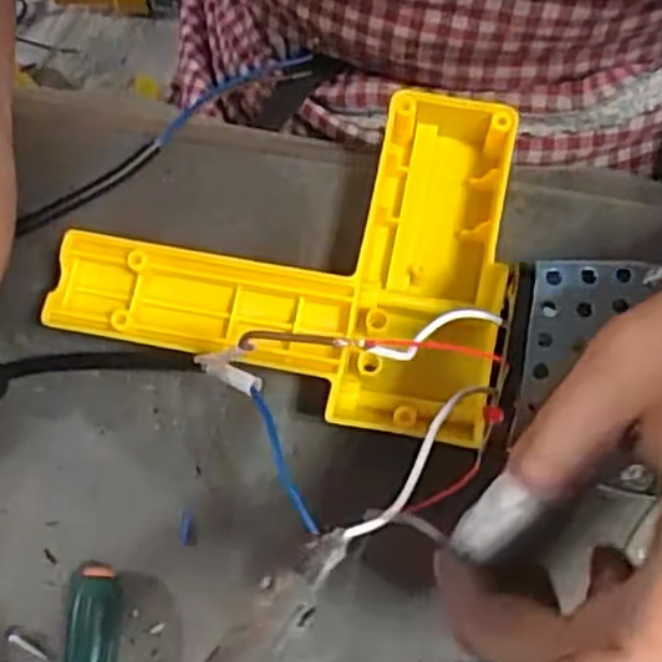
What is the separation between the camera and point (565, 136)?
14.38 inches

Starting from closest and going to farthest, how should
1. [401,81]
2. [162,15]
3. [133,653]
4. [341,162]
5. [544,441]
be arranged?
[544,441] < [133,653] < [341,162] < [401,81] < [162,15]

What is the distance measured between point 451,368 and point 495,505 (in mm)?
104

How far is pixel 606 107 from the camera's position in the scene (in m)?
0.354

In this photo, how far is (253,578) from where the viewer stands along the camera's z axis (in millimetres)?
273

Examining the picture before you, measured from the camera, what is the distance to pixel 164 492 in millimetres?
288

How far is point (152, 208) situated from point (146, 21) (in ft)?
4.388

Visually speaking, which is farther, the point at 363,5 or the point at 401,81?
the point at 401,81

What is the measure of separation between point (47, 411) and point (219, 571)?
0.088m

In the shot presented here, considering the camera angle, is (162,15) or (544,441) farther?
(162,15)

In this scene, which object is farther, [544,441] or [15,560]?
[15,560]

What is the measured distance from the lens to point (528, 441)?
0.610 feet

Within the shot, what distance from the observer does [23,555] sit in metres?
0.287

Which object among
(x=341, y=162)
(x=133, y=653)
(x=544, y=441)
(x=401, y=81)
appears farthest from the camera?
(x=401, y=81)

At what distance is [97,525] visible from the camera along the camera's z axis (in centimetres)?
28.8

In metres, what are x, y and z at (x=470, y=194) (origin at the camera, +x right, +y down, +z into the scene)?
(0.051, -0.049, 0.306)

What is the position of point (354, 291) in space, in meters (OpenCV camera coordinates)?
(0.007, -0.013, 0.273)

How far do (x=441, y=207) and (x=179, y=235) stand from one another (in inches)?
3.98

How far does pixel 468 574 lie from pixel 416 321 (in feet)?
0.375

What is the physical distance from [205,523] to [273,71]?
9.42 inches

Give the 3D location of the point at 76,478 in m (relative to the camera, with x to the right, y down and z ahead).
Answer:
(-0.090, 0.052, 0.294)

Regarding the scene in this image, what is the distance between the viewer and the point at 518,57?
0.341 m

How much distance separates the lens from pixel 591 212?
0.303 metres
